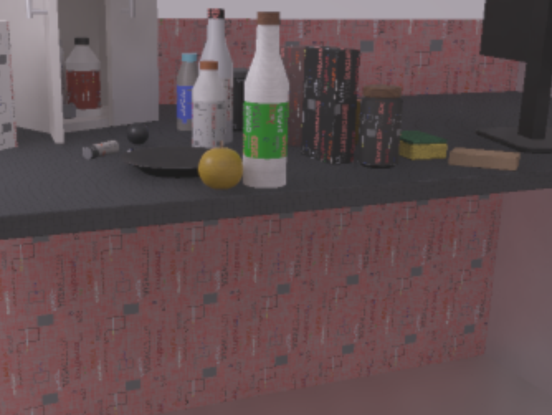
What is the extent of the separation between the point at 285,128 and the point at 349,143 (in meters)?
0.20

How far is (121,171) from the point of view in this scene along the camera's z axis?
3.746ft

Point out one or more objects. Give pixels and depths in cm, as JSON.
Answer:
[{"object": "plate", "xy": [166, 161], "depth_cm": 119.7}, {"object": "bottle", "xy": [209, 108], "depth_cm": 124.3}, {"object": "box", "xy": [485, 159], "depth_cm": 122.5}, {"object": "jar", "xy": [379, 126], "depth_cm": 118.1}]

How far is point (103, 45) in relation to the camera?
66.25 inches

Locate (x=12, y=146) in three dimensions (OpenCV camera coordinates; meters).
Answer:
(-0.449, -0.105, 1.297)

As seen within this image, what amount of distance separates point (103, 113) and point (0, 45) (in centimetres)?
37.3

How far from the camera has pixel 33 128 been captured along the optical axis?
1482mm

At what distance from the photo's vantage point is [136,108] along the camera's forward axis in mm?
1566

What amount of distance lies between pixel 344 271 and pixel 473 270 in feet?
1.51

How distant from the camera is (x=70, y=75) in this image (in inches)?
60.17

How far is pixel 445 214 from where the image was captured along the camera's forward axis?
2344mm

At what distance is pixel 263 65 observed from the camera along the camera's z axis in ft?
3.37

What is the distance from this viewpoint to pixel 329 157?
1.23 metres

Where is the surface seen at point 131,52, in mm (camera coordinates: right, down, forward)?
(-287, -308, 1531)
